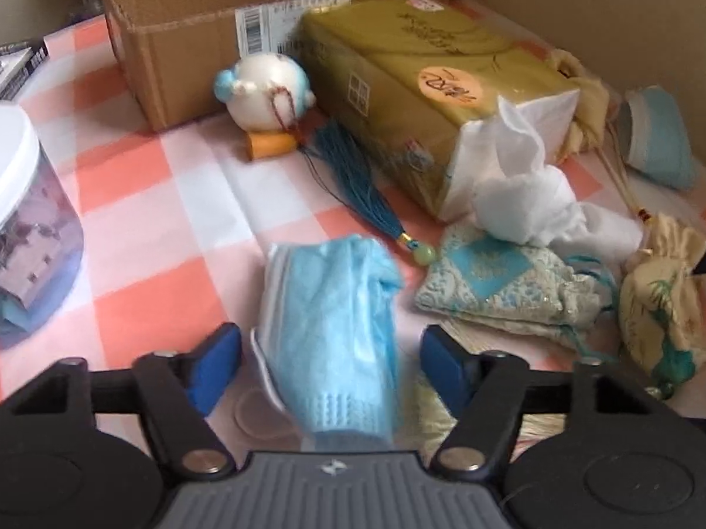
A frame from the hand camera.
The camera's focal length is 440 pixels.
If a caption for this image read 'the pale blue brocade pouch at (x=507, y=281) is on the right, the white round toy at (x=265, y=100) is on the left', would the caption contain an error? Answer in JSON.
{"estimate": "no"}
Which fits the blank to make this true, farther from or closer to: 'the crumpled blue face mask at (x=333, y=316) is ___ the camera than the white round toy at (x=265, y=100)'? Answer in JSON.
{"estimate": "closer to"}
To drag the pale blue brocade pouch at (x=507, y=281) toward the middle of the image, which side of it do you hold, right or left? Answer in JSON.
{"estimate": "left"}
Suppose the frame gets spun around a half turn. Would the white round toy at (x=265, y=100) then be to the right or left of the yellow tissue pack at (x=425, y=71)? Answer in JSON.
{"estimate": "right"}
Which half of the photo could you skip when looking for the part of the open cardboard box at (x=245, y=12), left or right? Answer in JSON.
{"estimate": "right"}
